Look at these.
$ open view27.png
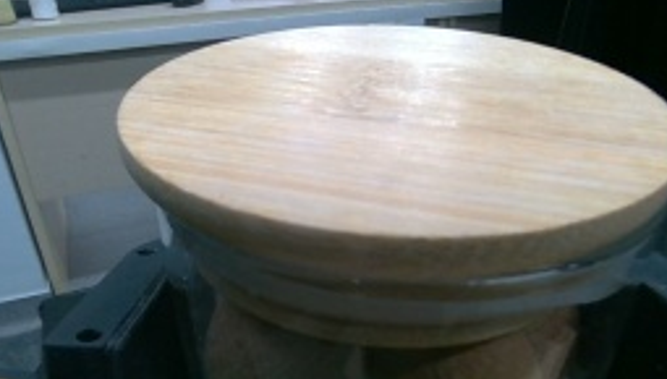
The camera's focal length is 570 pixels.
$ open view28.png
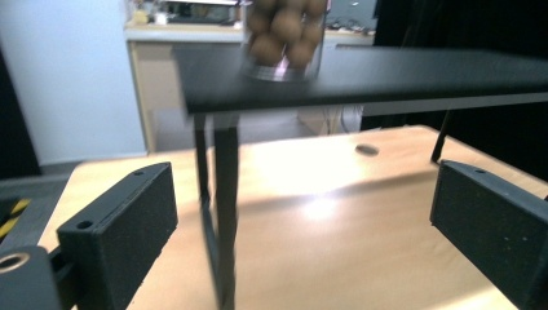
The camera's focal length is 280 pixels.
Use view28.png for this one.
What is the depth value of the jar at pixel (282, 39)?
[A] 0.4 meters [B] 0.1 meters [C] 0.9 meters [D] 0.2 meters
D
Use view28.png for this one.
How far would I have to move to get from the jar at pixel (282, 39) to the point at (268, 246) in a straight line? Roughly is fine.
0.2 meters
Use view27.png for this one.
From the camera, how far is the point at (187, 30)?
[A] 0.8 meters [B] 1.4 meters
B
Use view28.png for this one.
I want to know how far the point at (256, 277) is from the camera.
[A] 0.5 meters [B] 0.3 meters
B
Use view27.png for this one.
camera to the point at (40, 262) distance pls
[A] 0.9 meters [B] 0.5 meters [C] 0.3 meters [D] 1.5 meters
D
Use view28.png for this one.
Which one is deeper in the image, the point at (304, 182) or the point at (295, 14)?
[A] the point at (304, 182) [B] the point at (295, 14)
A
